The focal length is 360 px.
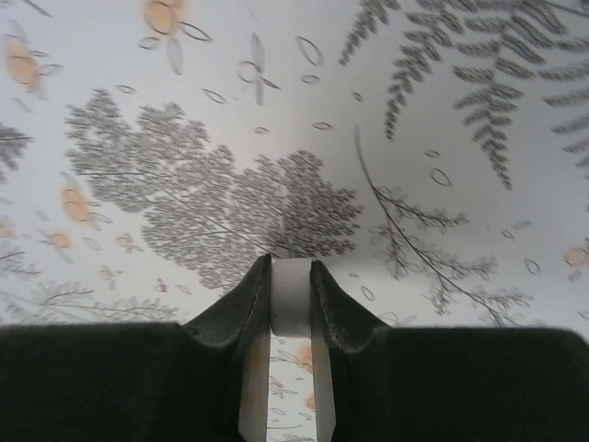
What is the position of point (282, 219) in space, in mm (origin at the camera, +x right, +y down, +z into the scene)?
(-6, 0, 144)

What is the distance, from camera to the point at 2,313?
21.9 cm

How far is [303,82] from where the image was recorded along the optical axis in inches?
4.53

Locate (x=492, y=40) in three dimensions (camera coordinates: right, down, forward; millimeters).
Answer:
(55, -50, 100)

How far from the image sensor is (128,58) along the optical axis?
0.12 metres

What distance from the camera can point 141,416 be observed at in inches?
1.16

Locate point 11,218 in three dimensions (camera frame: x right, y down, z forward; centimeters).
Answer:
(-13.8, 0.0, 17.4)

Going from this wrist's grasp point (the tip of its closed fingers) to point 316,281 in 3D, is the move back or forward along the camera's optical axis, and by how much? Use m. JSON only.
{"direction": "back", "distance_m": 0.033}

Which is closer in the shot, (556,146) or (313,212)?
(556,146)

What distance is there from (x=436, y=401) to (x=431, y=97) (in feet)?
0.33

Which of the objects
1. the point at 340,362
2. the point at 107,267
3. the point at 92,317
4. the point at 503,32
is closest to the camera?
the point at 340,362

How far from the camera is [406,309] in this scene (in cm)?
15.6

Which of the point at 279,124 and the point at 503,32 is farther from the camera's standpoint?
the point at 279,124

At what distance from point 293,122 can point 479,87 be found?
0.06m

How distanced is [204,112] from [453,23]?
0.08 metres

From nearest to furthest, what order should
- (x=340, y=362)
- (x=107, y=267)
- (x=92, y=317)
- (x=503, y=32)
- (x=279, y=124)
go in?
(x=340, y=362)
(x=503, y=32)
(x=279, y=124)
(x=107, y=267)
(x=92, y=317)

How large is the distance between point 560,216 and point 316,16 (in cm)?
10.4

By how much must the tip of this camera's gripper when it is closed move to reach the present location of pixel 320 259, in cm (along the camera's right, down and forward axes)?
(1.2, -0.3, 0.1)

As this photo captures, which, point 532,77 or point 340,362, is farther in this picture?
point 532,77

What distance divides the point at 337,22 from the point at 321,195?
5.7 cm

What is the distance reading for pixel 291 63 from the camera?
0.370ft

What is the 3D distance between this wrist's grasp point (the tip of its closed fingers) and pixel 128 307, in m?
0.10

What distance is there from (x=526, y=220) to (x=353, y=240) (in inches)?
2.40

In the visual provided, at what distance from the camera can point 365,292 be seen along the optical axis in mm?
156

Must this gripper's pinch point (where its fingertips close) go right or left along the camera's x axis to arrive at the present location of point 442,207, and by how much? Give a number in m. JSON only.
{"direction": "right", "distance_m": 0.054}

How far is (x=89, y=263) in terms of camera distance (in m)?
0.18

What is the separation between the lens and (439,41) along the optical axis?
102 mm
